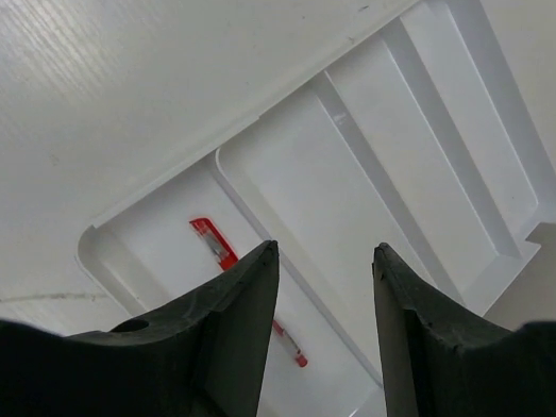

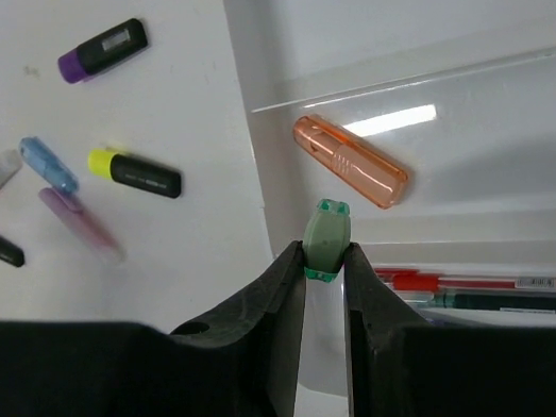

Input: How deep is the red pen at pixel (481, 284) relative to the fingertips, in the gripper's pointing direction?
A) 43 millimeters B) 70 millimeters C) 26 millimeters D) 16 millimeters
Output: A)
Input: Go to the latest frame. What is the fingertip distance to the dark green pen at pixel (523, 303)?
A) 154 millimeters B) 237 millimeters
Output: A)
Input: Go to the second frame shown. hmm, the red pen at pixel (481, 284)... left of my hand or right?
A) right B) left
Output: A)
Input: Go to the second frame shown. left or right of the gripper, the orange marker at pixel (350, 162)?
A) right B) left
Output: A)
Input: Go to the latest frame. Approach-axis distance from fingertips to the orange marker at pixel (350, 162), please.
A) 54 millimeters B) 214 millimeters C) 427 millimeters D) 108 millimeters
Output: D)
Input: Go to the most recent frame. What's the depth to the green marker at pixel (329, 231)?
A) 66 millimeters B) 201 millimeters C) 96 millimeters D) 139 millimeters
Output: D)
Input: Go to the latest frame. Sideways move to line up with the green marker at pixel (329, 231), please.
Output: Right by 2 millimeters
